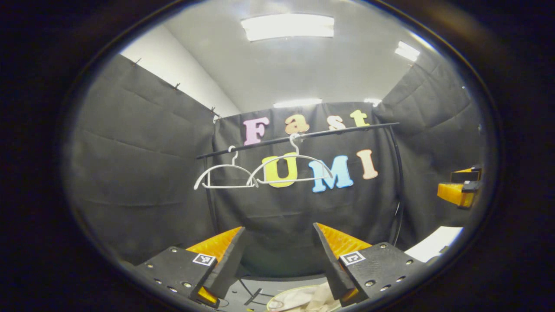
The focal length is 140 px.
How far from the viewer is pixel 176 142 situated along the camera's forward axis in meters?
0.874

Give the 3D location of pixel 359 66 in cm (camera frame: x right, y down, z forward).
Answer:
(143.6, -176.9, 156.9)

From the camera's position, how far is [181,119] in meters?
0.956

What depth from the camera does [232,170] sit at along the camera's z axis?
3.841ft

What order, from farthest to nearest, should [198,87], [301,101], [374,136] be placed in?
[301,101] > [198,87] > [374,136]

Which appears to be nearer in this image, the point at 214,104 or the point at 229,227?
the point at 229,227

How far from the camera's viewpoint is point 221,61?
1592 millimetres

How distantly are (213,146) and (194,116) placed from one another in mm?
422

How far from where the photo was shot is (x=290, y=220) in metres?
0.964

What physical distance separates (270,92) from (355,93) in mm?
1807

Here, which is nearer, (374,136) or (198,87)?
(374,136)

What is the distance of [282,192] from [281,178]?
0.441 ft

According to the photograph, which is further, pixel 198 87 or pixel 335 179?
pixel 198 87

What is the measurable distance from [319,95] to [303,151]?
6.794 ft

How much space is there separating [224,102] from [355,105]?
7.049ft

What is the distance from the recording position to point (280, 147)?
4.138 feet

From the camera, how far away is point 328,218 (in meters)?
0.924

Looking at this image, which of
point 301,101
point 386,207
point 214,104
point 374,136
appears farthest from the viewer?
point 301,101

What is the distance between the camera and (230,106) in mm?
2531

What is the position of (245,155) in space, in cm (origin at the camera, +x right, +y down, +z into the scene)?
(-30.1, -2.0, 130.8)

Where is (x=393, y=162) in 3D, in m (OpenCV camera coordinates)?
(1.000, 0.054, 0.874)

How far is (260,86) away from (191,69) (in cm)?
140.3

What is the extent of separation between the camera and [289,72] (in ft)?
6.640
